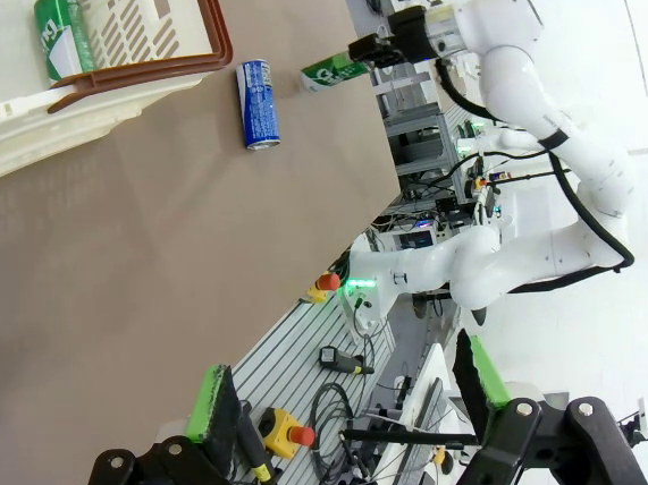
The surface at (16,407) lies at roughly 29 centimeters from the camera.
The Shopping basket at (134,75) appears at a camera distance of 23 centimeters.
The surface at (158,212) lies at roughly 47 centimeters from the camera.
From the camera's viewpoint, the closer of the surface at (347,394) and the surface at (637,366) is the surface at (347,394).
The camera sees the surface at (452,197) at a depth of 266 centimeters.
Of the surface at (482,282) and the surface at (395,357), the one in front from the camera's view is the surface at (482,282).
